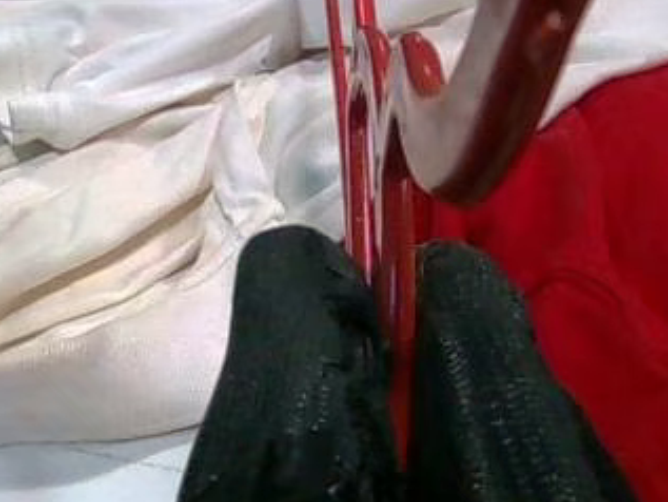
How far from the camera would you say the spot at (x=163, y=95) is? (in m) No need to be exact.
~0.34m
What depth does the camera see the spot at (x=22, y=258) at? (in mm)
~275mm
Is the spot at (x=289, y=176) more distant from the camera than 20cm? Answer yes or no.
yes
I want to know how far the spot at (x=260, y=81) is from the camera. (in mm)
~346mm
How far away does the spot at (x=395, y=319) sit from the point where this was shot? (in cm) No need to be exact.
~8cm
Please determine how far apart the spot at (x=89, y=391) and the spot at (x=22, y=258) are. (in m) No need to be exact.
~0.07m
